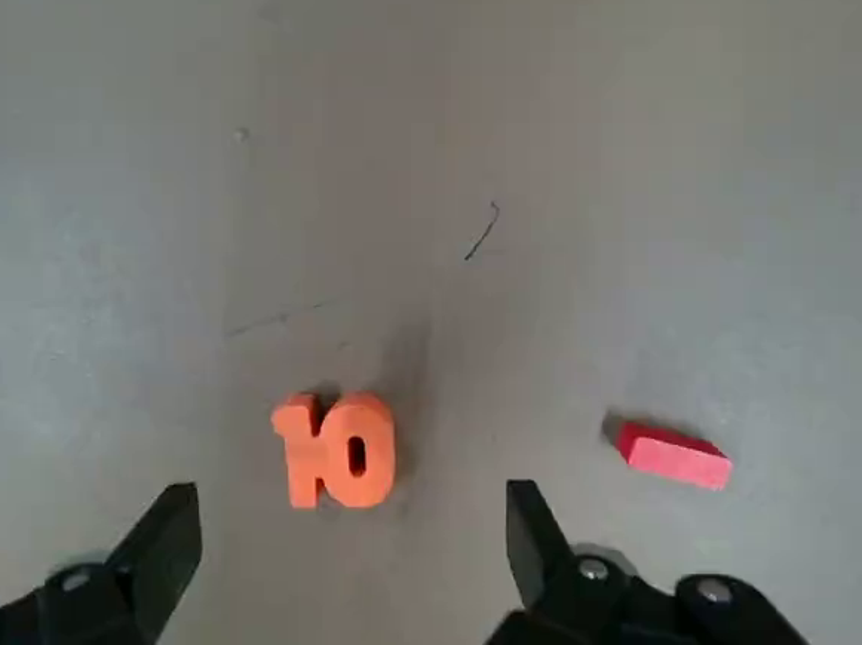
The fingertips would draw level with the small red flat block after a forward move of 2.7 cm.
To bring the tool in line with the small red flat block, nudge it right.
